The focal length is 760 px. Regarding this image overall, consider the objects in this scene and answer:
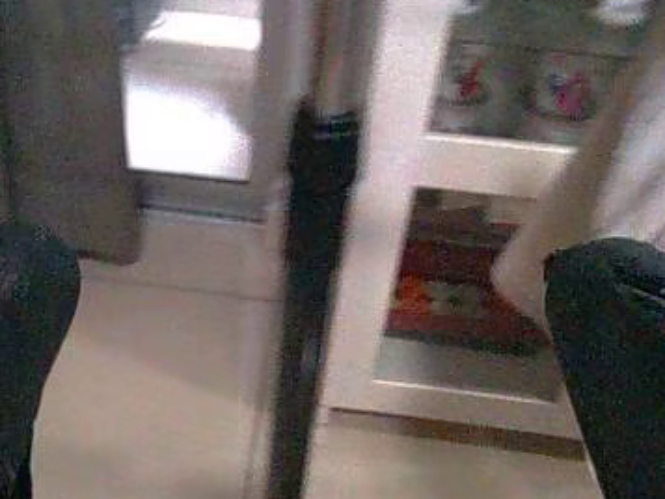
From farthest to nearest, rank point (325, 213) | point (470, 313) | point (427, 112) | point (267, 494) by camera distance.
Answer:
point (470, 313)
point (427, 112)
point (267, 494)
point (325, 213)

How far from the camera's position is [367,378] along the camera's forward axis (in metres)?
0.97

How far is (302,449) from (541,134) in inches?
22.31

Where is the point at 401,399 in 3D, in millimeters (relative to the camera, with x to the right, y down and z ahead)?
(86, 192, 999)

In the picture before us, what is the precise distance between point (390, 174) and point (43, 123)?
50.7 cm

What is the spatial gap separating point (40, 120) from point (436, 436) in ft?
2.24

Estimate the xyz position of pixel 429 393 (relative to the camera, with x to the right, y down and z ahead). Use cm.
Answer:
(12.0, 18.2, 99.1)

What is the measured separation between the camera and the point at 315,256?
281 millimetres

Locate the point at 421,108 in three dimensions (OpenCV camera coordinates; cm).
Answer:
(8.7, -14.0, 75.9)

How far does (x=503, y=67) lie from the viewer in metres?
0.82

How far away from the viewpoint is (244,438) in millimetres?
1010

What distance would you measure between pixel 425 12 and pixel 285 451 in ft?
1.56

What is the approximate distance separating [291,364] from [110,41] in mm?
739

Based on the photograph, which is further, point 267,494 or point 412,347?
point 412,347

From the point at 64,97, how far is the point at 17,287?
973mm

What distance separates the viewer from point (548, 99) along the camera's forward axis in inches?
32.62

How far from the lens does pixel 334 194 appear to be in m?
0.26

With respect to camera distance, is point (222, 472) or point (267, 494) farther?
point (222, 472)

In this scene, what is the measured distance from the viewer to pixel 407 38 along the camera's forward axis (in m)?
0.71

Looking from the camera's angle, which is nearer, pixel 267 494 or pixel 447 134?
pixel 267 494

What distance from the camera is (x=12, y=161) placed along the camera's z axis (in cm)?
103.1

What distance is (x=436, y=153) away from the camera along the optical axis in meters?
0.79

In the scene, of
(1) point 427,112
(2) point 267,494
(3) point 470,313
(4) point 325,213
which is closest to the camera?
(4) point 325,213
